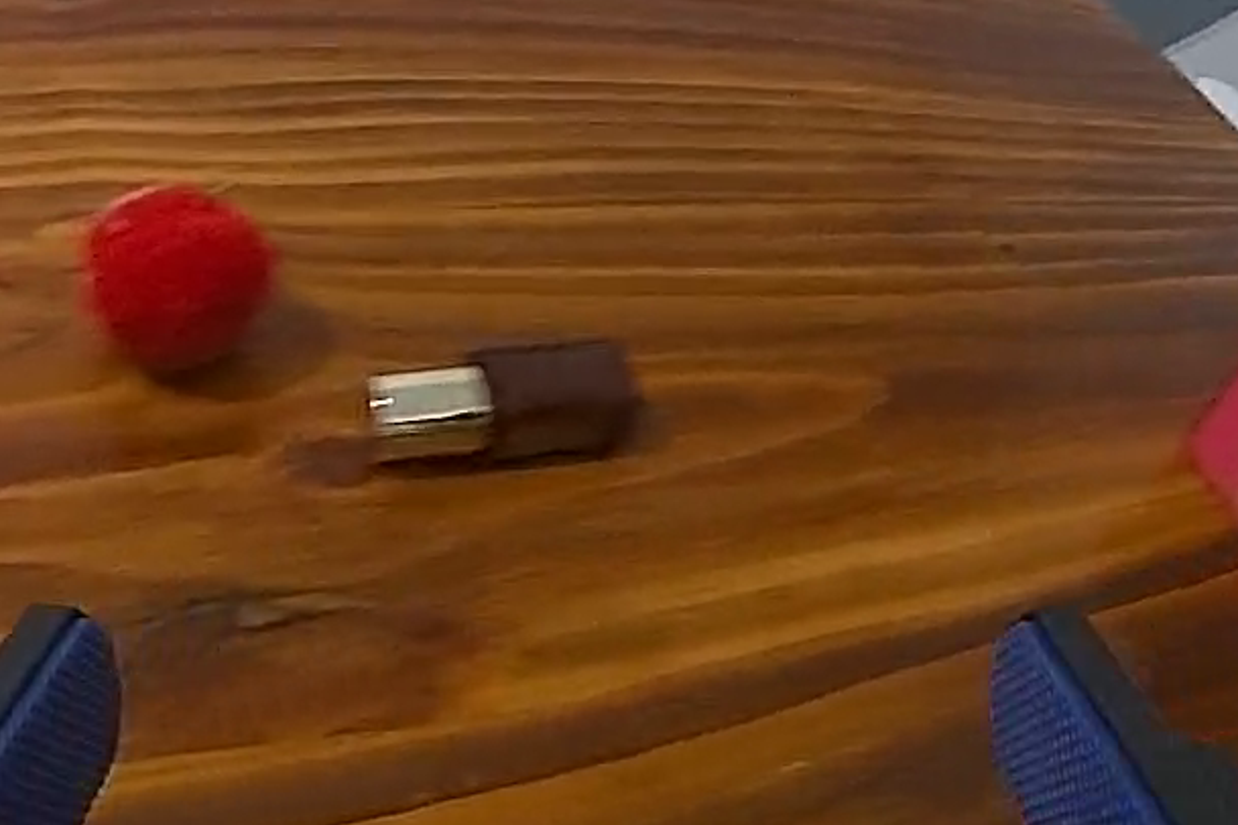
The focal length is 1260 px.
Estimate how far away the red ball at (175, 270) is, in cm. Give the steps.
Actual size ~ 4.0 cm
Edge pixels: (120, 199), (235, 347)
Size in the image = sqrt((235 - 120)**2 + (347 - 199)**2) = 187 px
Depth = focal length * actual size / size in the image = 1260 * 4.0 / 187 = 27.0 cm
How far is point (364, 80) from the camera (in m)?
0.374
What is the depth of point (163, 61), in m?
0.359
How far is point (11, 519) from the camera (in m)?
0.232
